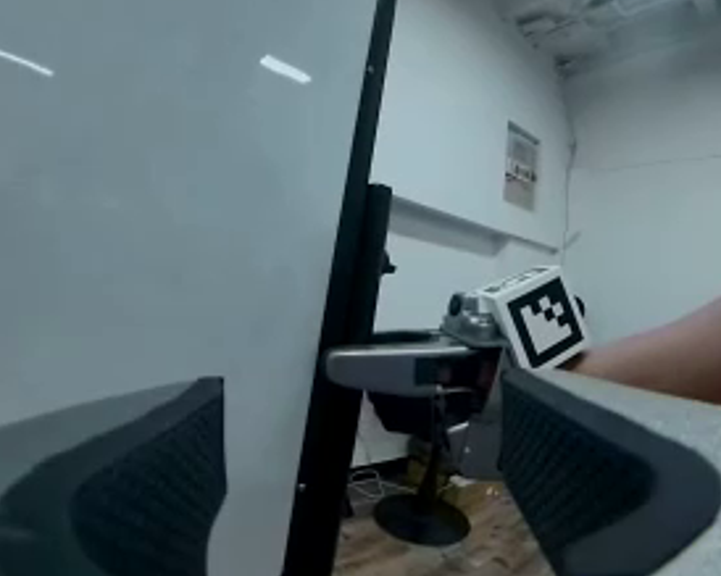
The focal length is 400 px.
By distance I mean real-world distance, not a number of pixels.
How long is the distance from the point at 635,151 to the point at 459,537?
9.575 ft

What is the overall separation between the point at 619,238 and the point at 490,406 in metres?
3.175

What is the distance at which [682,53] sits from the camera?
223.9 cm

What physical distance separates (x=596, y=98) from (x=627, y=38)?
0.598 m

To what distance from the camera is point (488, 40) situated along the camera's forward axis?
7.518 ft

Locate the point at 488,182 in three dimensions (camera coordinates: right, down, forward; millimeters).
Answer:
(825, -653, 2415)

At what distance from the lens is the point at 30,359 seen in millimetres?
195

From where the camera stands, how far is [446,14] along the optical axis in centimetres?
202.2

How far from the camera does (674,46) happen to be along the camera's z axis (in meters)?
2.274

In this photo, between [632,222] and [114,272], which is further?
[632,222]

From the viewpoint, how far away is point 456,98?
84.70 inches

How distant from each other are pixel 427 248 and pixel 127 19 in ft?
7.078

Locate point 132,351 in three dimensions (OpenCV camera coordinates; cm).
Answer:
(-13.6, 4.3, 22.8)

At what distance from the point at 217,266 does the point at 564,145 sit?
11.734 ft

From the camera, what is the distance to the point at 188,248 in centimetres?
23.6

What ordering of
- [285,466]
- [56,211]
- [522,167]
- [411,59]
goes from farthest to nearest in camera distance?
[522,167], [411,59], [285,466], [56,211]

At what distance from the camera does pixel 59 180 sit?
0.186m

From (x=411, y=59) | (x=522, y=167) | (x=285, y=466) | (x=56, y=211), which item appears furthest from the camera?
(x=522, y=167)

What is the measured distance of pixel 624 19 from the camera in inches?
89.61

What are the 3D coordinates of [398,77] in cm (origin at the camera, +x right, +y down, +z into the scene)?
(20.4, -108.6, 185.8)

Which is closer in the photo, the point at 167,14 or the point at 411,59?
the point at 167,14

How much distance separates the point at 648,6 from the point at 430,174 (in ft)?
6.810

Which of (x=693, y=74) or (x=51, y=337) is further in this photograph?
(x=693, y=74)
